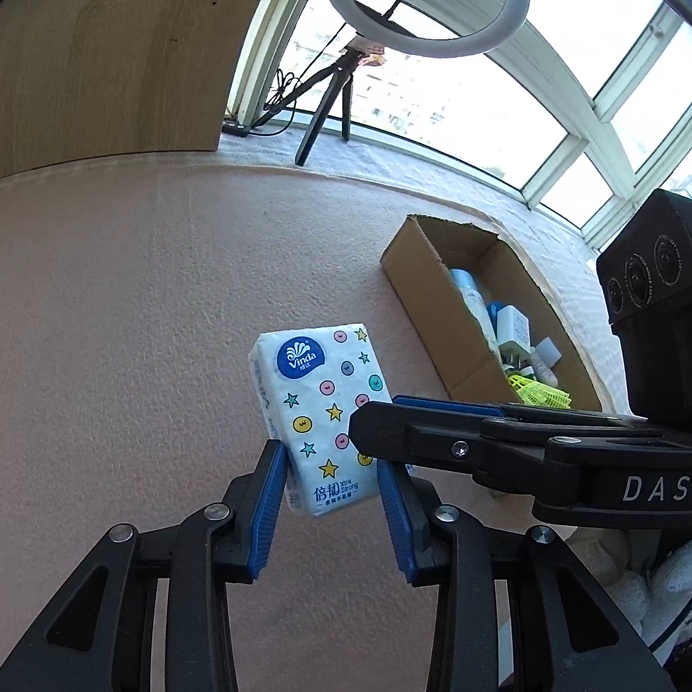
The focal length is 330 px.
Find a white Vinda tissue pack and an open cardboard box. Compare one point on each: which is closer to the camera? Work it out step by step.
White Vinda tissue pack: pixel (322, 412), depth ≈ 12.2 cm
Open cardboard box: pixel (429, 290), depth ≈ 26.7 cm
Compare the depths: 12.2 < 26.7
Answer: white Vinda tissue pack
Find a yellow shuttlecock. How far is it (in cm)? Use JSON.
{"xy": [537, 391], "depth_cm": 24.2}
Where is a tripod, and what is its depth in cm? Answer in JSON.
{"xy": [334, 88], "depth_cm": 33.3}
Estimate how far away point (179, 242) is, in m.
0.243
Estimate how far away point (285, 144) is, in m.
0.411
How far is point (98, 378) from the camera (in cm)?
16.8
